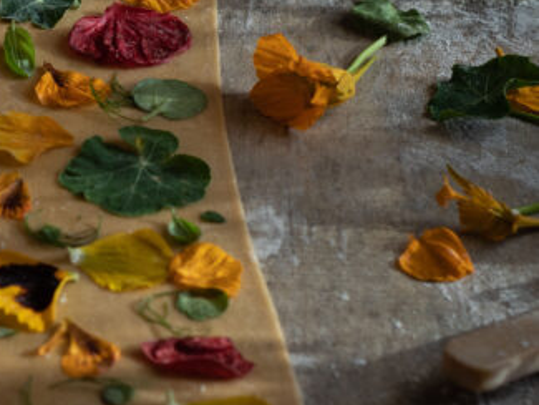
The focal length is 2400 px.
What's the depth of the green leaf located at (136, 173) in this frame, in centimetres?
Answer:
Close to 72.8 centimetres.
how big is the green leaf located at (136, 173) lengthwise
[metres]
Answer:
It measures roughly 0.046 metres.
